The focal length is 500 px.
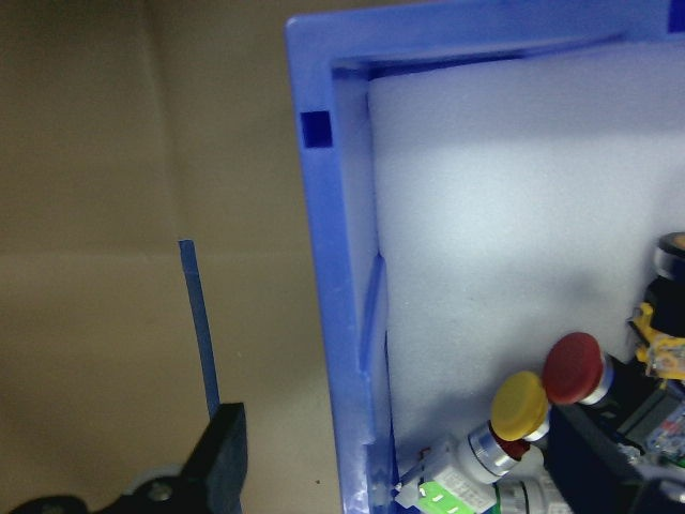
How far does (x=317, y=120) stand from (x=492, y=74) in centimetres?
14.1

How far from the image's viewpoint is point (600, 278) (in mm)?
272

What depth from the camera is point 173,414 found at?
1.174 ft

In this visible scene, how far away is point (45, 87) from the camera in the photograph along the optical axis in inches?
11.43

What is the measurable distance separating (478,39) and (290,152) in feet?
0.536

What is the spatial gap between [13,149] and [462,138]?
27.2cm

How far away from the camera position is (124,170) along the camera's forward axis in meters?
0.301

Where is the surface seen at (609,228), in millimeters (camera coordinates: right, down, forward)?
(140, -15, 263)

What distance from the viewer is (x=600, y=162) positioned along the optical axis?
0.254 metres

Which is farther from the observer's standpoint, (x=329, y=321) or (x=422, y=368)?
(x=422, y=368)

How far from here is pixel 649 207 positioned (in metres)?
0.257

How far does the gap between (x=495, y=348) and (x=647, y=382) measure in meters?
0.079

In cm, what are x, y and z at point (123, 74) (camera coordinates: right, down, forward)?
(-12.7, -10.4, 28.2)

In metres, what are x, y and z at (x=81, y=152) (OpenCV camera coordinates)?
(-0.161, -0.064, 0.301)

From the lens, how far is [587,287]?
0.902 ft

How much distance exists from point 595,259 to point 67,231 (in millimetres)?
320

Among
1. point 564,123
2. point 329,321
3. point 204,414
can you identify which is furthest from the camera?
point 204,414

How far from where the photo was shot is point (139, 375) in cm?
35.0

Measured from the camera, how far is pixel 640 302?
27.0 centimetres

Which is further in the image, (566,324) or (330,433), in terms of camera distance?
(330,433)

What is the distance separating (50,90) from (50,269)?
116mm

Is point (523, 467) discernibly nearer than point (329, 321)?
No

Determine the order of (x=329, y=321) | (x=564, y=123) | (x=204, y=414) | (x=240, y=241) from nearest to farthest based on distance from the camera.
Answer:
(x=329, y=321) < (x=564, y=123) < (x=240, y=241) < (x=204, y=414)
